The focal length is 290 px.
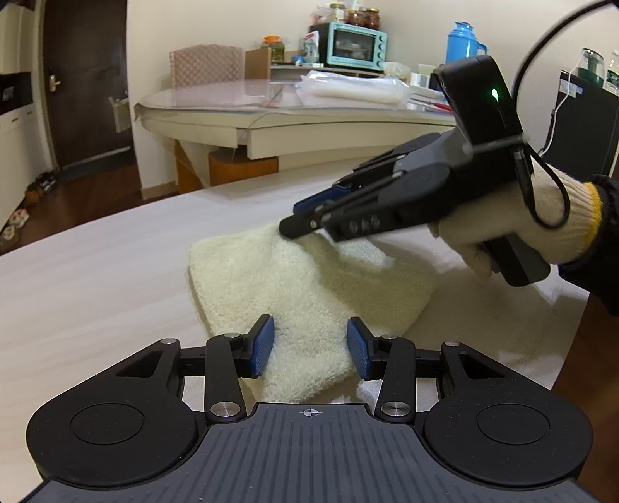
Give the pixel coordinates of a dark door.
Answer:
(85, 77)

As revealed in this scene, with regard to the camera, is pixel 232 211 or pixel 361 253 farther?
pixel 232 211

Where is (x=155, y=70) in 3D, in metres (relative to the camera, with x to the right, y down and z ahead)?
(-0.903, -1.072, 1.239)

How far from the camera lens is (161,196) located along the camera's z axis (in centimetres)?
171.2

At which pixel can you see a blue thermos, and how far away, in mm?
(462, 43), 737 mm

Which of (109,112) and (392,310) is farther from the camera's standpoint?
(109,112)

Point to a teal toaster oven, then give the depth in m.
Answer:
(348,43), 1.443 m

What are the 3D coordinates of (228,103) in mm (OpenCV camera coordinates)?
(-121, -225, 371)

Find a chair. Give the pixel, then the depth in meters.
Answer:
(205,66), 1.283 meters

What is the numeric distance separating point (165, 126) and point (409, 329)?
1.474ft

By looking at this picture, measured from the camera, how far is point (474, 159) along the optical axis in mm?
129

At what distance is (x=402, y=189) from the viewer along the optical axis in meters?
0.154

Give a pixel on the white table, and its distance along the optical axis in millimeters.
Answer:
(97, 271), 209 millimeters

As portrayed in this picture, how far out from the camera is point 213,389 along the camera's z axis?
0.230 feet

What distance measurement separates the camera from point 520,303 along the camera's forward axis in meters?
0.207

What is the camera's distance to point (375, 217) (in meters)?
0.155

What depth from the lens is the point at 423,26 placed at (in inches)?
48.45

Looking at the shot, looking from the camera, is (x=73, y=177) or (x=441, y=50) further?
(x=73, y=177)

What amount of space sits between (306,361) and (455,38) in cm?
117.9

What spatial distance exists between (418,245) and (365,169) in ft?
0.300

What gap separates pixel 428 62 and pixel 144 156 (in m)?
1.829

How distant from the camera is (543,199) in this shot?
132mm

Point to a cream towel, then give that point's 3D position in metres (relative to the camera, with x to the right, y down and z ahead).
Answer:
(302,286), at (-0.006, 0.020, 0.191)
